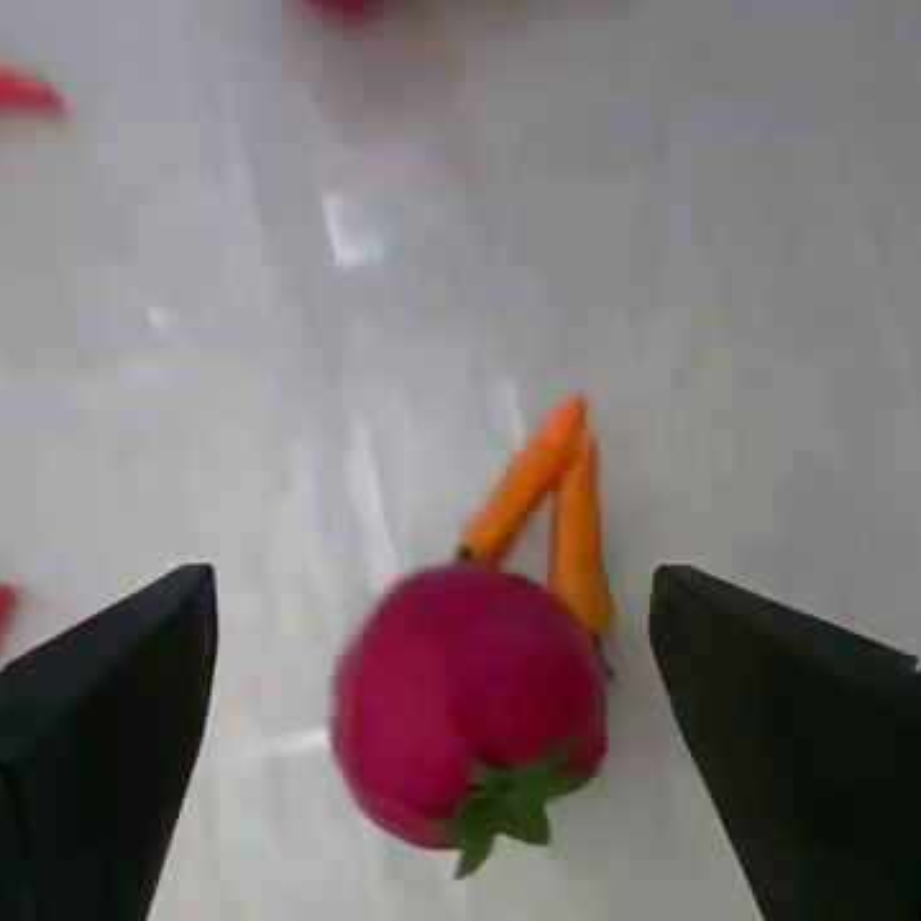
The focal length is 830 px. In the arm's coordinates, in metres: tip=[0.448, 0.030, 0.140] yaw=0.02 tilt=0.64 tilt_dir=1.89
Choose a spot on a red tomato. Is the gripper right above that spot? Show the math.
Red tomato: pixel (469, 704)
Where the gripper would land: (492, 641)
Gap right in the picture ~ -0.005 m
Gap up in the picture ~ -0.014 m
Picture right, in the arm's axes = (cos(yaw), sin(yaw)) = (cos(0.02), sin(0.02)) = (1.000, 0.020)
Picture up, in the arm's axes = (-sin(yaw), cos(yaw)) = (-0.020, 1.000)
Move = gap right * picture right + gap up * picture up = -0.005 * (1.000, 0.020) + (-0.014) * (-0.020, 1.000) = (-0.005, -0.014) m
Goal = tip + move = (0.448, 0.030) + (-0.005, -0.014) = (0.443, 0.016) m
Distance to move = sqrt((-0.005)**2 + (-0.014)**2) = 0.015 m
Lined up (within 0.02 m)? 0.015 < 0.02, so yes
